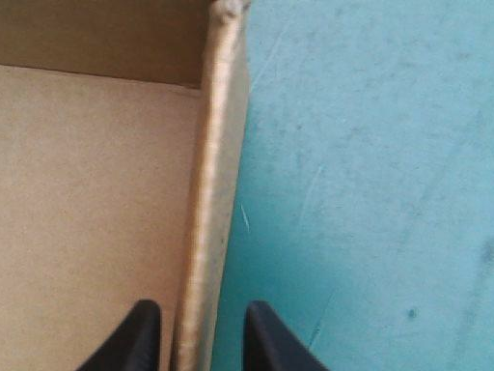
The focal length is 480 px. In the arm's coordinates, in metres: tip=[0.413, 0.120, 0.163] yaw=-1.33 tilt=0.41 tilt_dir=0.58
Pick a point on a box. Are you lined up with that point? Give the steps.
Box: pixel (65, 142)
Spot straight below the gripper: (200, 335)
Gap right in the picture ≈ -0.068 m
Gap up in the picture ≈ 0.061 m
Picture right, in the arm's axes = (cos(yaw), sin(yaw)) = (cos(-1.33), sin(-1.33)) = (0.238, -0.971)
Picture up, in the arm's axes = (-sin(yaw), cos(yaw)) = (0.971, 0.238)
Move = gap right × picture right + gap up × picture up = -0.068 × (0.238, -0.971) + 0.061 × (0.971, 0.238) = (0.043, 0.081) m
Goal = tip + move = (0.413, 0.120) + (0.043, 0.081) = (0.456, 0.201) m
Length of the move = √(0.043² + 0.081²) = 0.092 m
Lined up (within 0.02 m)? 0.092 ≥ 0.02, so no
